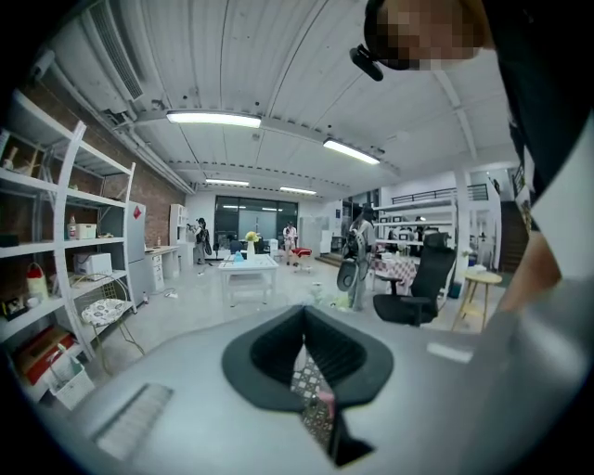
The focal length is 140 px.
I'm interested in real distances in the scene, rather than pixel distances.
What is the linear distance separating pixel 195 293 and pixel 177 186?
134.42 inches

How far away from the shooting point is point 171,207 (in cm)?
314.0

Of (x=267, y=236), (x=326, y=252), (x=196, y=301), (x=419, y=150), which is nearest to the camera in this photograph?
(x=196, y=301)

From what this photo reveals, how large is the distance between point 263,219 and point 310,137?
3.507 metres

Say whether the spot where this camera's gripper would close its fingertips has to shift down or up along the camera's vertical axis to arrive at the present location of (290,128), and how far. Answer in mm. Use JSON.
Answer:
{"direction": "up", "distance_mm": 1719}

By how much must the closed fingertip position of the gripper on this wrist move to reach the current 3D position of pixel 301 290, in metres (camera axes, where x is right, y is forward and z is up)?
(0.009, 2.467, -1.002)

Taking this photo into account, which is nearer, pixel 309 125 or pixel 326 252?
pixel 309 125

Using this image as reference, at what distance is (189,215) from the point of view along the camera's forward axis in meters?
4.163

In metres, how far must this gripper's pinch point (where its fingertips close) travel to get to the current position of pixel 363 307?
2.227

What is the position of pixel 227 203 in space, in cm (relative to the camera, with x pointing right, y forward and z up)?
(-255.3, 453.8, 114.8)

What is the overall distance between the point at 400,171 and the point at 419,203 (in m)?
1.211

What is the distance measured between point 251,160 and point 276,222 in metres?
2.416

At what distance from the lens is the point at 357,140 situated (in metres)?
2.188

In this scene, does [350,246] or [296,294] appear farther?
[296,294]

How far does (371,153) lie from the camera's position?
251.9 cm

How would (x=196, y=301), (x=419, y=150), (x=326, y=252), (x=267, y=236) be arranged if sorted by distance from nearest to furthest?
(x=196, y=301) < (x=419, y=150) < (x=267, y=236) < (x=326, y=252)

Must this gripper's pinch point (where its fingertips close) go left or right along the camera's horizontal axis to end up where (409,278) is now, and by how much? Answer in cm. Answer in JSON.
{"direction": "right", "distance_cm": 171.3}

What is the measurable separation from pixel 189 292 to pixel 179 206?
2767 mm

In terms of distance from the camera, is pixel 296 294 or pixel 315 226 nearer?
pixel 296 294

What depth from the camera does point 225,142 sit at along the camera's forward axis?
225.7 cm

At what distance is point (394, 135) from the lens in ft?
5.999

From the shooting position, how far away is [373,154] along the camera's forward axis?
2.534 meters

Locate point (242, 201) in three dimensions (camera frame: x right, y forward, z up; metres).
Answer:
(-2.047, 4.685, 1.224)

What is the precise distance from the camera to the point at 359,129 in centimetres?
188.0

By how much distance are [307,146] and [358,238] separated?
6.836 ft

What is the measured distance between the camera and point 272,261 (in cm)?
161.5

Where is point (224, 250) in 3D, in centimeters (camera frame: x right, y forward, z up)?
(-279.3, 474.1, -51.3)
